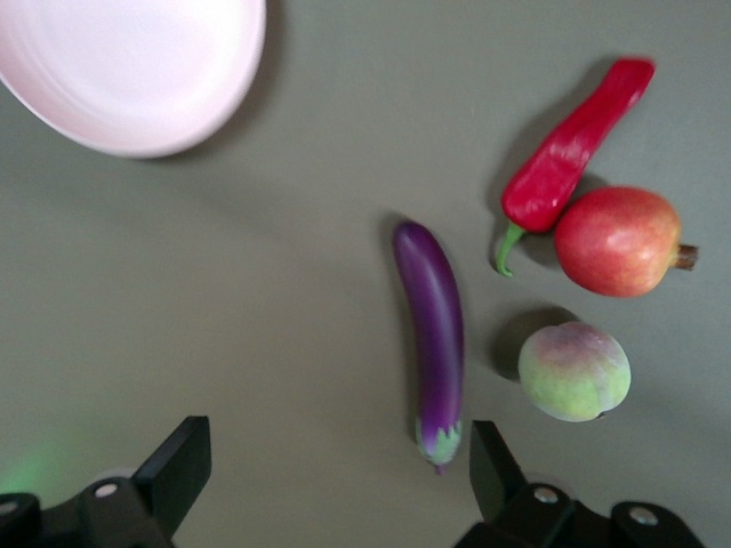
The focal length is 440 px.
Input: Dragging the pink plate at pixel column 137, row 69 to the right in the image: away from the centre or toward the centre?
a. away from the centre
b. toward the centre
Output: b. toward the centre
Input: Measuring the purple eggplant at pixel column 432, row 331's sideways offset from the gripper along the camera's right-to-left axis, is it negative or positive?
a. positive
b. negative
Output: b. negative
